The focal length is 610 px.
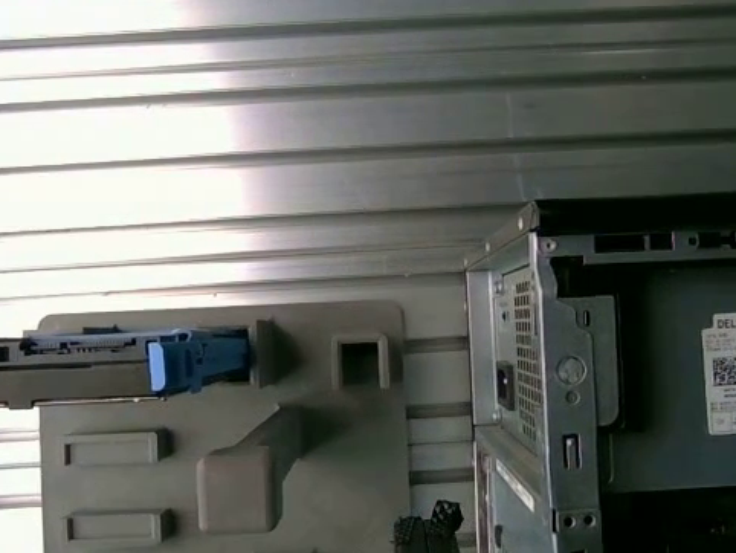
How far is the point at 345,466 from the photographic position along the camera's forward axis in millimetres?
353

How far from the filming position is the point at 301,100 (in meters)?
0.377

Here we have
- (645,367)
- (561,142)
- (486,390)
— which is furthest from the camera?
(561,142)

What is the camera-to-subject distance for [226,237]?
1.220 ft

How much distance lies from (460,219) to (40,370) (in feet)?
0.793

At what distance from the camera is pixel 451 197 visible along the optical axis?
37.0cm

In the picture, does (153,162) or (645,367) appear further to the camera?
(153,162)

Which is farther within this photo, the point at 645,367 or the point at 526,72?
the point at 526,72

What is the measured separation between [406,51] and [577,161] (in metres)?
0.125

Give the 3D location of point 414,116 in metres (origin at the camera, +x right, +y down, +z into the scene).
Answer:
(0.029, -0.098, 0.374)

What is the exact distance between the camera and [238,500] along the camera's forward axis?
21.7 centimetres

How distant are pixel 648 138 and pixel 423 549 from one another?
1.045 ft

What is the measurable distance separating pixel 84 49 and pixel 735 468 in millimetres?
409

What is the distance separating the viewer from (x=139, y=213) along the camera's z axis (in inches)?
14.72

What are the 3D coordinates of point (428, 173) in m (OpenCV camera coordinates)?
(0.037, -0.063, 0.372)

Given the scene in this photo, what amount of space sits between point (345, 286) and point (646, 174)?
197mm

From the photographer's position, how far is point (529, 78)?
0.375 m

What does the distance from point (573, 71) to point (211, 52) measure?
22.4cm

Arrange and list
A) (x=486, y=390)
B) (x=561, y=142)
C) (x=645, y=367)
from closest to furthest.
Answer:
(x=645, y=367) → (x=486, y=390) → (x=561, y=142)

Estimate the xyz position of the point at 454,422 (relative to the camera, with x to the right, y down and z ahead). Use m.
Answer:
(0.052, 0.088, 0.360)

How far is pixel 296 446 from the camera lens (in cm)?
33.9

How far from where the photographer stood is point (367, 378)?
345 mm

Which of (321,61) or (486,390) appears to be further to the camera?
(321,61)
